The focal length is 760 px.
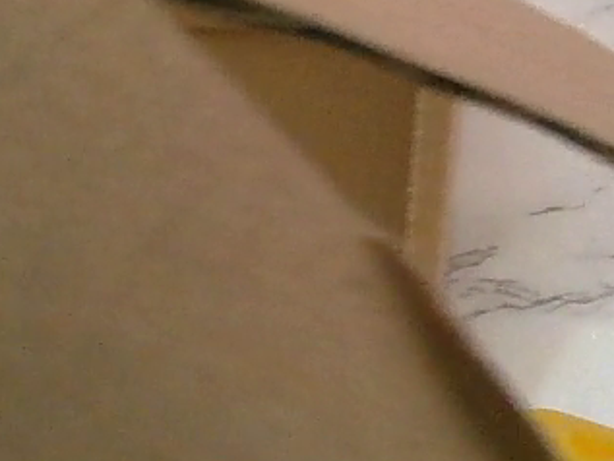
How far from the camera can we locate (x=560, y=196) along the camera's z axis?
21.2 cm

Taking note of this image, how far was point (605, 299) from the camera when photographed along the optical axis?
0.206m

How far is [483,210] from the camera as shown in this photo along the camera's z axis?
0.217 meters

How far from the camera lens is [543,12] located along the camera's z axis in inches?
8.55

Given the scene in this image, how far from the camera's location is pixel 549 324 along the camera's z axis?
21.0 centimetres

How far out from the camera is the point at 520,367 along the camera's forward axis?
0.211 meters
